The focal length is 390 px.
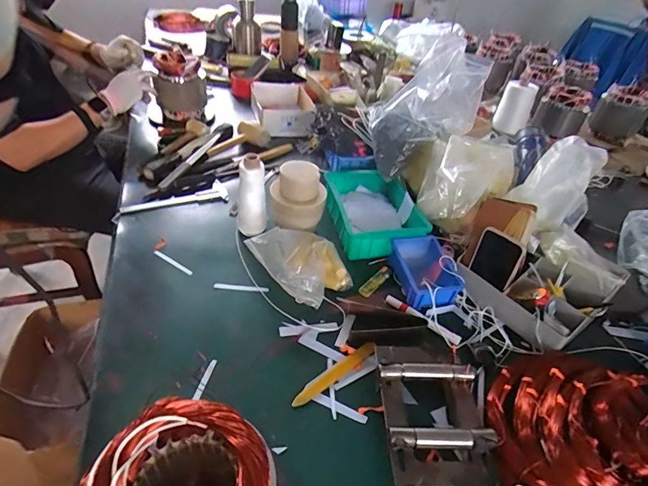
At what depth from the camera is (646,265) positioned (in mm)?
740

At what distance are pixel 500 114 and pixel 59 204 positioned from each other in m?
1.401

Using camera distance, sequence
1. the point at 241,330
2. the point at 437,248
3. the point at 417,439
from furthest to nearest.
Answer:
the point at 437,248, the point at 241,330, the point at 417,439

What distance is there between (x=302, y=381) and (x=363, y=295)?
0.668ft

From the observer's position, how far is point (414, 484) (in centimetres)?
46.3

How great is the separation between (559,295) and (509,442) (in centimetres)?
25.4

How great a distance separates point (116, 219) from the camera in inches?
32.65

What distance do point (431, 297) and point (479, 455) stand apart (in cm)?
25.5

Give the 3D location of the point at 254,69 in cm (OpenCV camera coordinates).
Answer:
(-25.1, -63.1, 142.7)

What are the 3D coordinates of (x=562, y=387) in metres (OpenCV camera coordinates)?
(0.350, 0.213, 0.576)

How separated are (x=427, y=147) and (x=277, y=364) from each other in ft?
1.922

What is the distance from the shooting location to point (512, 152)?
75.1 centimetres

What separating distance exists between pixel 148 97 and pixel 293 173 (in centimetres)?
60.2

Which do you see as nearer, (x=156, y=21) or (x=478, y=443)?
(x=478, y=443)

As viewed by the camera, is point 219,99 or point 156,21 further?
point 156,21

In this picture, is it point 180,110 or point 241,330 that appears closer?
point 241,330

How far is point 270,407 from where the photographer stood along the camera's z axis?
553 mm

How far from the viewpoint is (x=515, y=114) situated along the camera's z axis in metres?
1.257

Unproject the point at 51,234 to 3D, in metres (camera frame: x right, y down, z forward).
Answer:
(-0.805, -0.026, 1.162)

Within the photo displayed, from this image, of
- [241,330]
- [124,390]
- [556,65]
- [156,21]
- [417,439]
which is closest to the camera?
[417,439]

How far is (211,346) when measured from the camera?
2.021 ft

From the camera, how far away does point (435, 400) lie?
57.4 centimetres

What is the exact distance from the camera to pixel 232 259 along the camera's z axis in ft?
2.574
